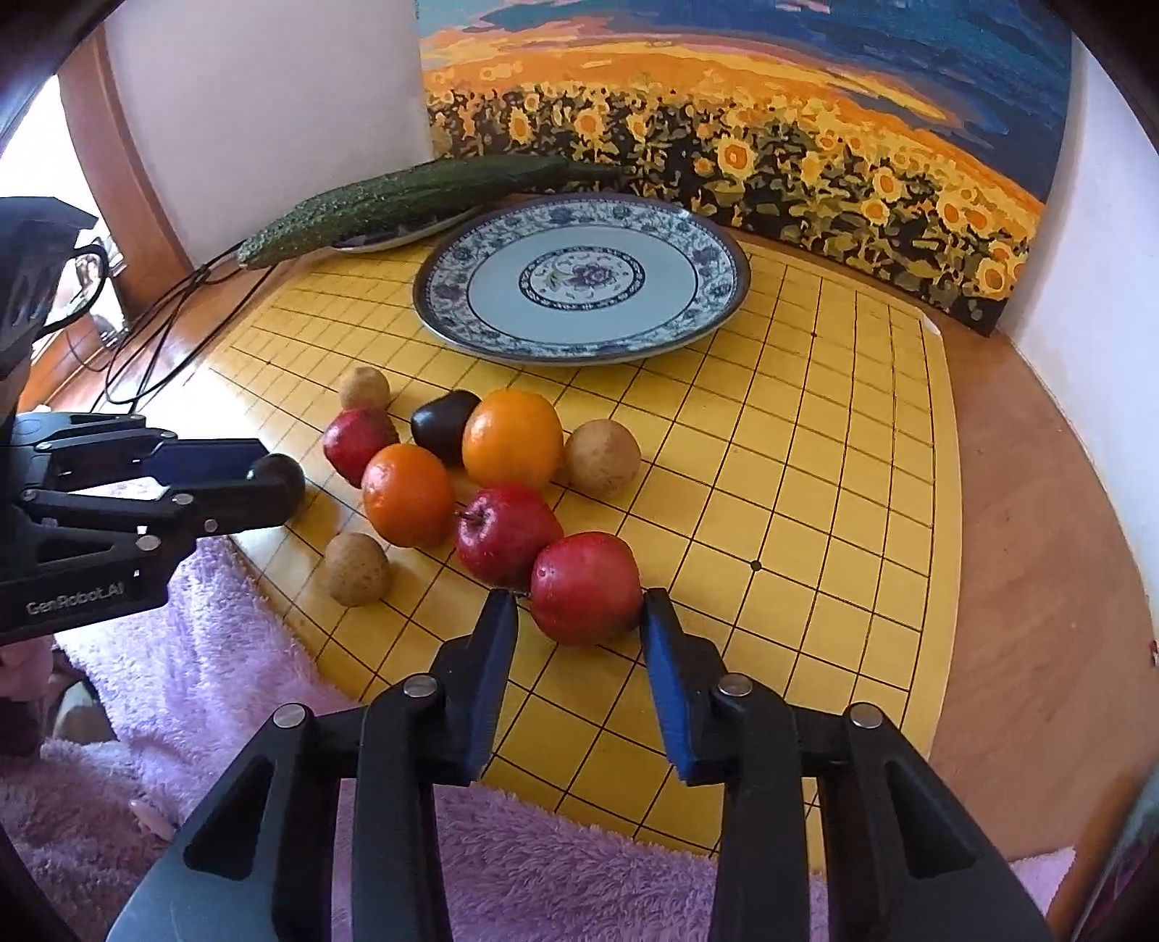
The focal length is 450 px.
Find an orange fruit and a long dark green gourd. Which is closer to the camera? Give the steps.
Orange fruit: pixel (513, 436), depth ≈ 13.4 cm
Long dark green gourd: pixel (432, 188), depth ≈ 23.4 cm
Compare the depths: 13.4 < 23.4
Closer to the camera: orange fruit
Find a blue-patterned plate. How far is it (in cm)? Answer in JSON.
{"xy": [577, 276], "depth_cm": 22.1}
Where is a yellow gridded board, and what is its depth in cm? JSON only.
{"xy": [795, 501], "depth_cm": 14.9}
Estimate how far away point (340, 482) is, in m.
0.166
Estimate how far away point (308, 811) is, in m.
0.044
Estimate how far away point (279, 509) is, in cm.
13.8
